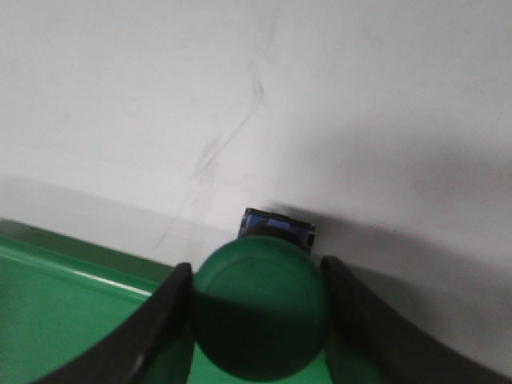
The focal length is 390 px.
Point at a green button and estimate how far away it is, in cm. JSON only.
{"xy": [260, 319], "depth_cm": 10.1}
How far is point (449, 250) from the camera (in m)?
0.181
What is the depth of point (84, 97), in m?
0.207
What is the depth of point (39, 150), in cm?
21.1
